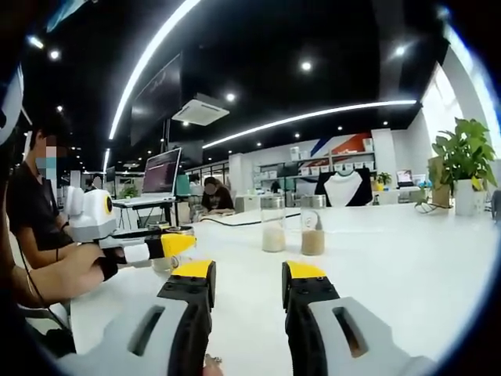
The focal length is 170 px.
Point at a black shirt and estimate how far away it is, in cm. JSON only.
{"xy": [220, 200], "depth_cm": 233.9}
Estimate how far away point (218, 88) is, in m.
2.866
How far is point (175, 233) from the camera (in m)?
0.211
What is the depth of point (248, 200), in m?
3.651
